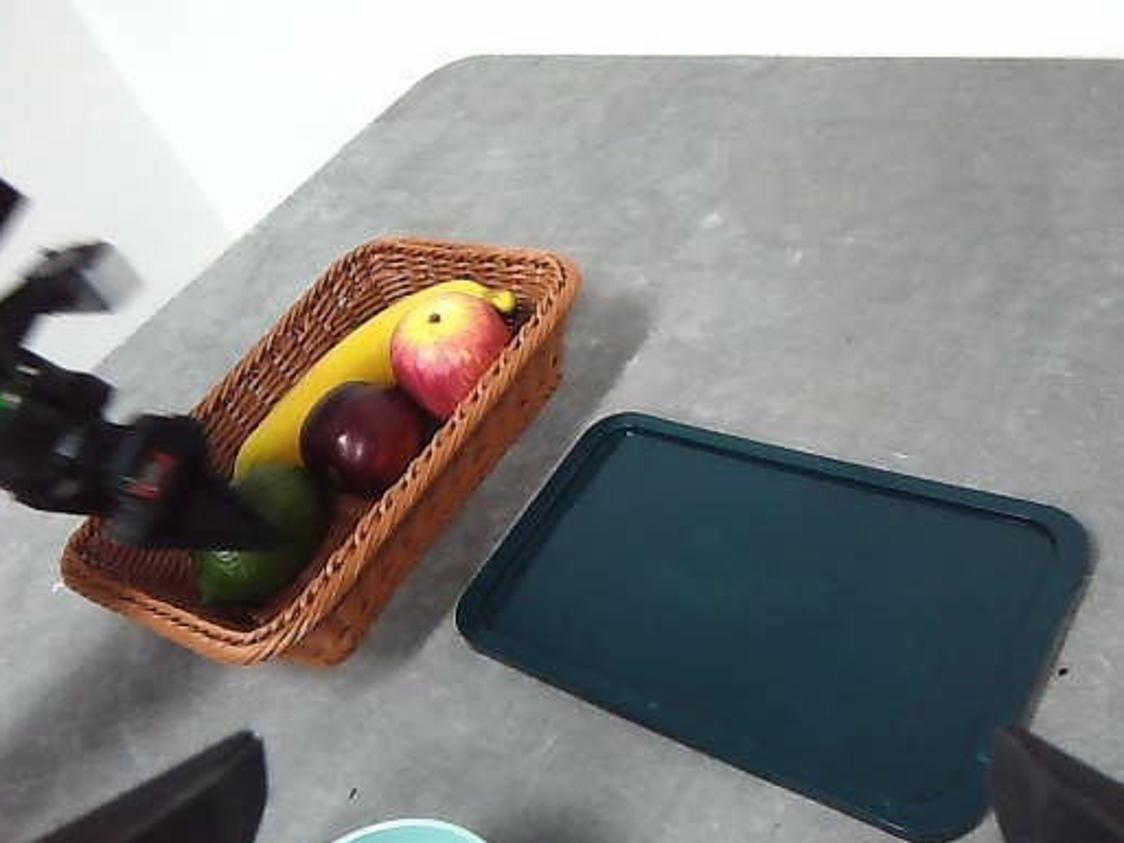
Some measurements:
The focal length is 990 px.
Does the width of the red apple @ (456, 333) fall short of 200 mm?

Yes

Toward the basket @ (314, 622), does the banana @ (362, 355) need to move up or down in the image?

Down

To get the red apple @ (456, 333) to the basket @ (314, 622), which way does it have to go in the frame: down or up?

Down

Tell me which way the banana @ (362, 355) should move sideways to be centred in the frame.

Right

